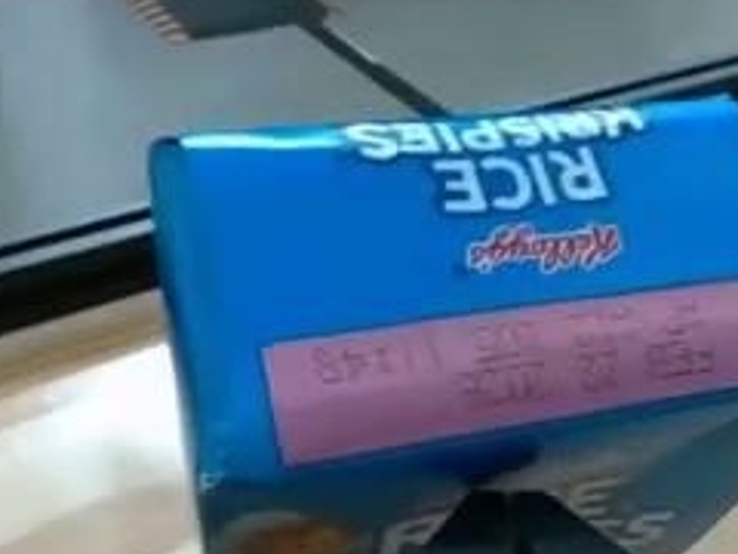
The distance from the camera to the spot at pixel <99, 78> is 2326 mm.
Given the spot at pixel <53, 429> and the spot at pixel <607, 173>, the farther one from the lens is the spot at pixel <53, 429>.
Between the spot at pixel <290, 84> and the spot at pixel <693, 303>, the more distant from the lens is the spot at pixel <290, 84>.
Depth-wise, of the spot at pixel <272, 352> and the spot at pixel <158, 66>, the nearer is the spot at pixel <272, 352>.
